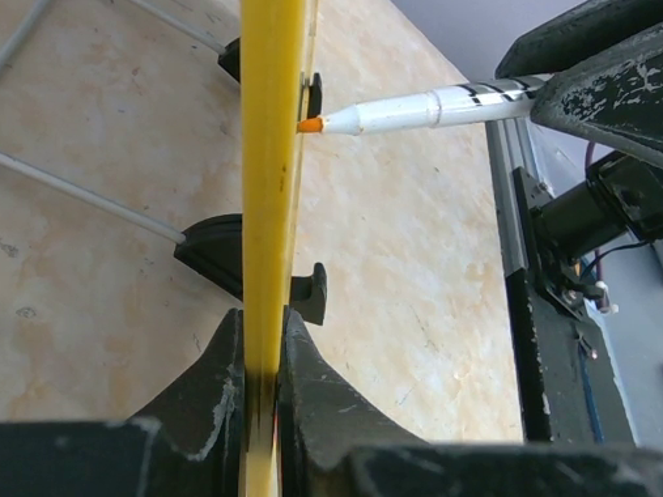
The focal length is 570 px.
Q: distance from camera to pixel (579, 302)? Give it in mm.
A: About 552 millimeters.
Q: Depth-wise, which is further back, pixel (238, 173) or pixel (387, 481)?
A: Pixel (238, 173).
Q: camera distance: pixel (64, 432) less than pixel (168, 270)?
A: Yes.
Q: Where along the depth axis is pixel (489, 181), counting from the camera? Give it in mm.
A: About 596 millimeters.
Q: How far is pixel (77, 444) from where the picture was taken? Give it in mm.
A: About 33 millimeters.
Q: Any idea how far pixel (579, 302) is from pixel (489, 181)? Give it in mm.
A: About 144 millimeters.
